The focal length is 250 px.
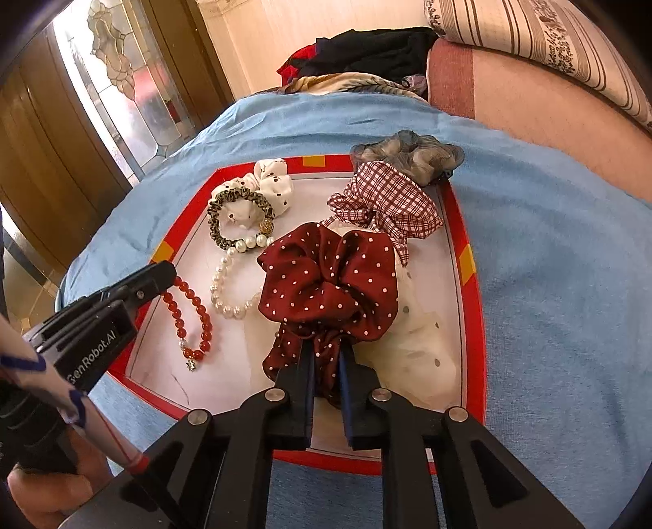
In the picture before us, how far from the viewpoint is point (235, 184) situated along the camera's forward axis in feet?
0.755

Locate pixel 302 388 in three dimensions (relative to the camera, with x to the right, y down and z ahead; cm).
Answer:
(-0.7, 3.8, 8.4)

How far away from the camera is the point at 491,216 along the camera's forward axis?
7.54 inches

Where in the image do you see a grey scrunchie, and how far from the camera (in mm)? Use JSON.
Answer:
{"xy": [408, 153], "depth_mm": 164}

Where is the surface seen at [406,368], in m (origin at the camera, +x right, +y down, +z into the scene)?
(0.040, 0.041, 0.108)

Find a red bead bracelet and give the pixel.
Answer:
(192, 313)

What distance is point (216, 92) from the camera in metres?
0.785

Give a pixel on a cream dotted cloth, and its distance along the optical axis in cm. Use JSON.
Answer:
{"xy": [416, 338], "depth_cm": 11.2}

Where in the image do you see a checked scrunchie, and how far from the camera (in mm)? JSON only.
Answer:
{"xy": [387, 204], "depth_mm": 152}

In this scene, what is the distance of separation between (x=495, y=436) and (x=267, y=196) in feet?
0.829

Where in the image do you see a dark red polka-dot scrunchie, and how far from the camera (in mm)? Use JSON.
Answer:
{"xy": [330, 281], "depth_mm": 108}

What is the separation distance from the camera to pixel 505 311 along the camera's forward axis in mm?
144

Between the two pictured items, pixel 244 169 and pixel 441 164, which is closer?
pixel 441 164

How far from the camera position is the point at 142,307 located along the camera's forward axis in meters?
0.190

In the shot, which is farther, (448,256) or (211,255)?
(211,255)

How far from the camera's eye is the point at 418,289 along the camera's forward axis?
0.167 meters

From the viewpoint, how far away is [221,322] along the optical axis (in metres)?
0.177

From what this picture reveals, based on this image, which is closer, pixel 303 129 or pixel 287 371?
pixel 287 371

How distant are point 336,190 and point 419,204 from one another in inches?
4.54

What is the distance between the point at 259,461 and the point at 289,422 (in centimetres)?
2.0

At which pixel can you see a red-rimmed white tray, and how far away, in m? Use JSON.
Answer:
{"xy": [473, 326], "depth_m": 0.128}

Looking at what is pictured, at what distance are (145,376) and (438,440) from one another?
8.45 inches

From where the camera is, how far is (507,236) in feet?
0.572
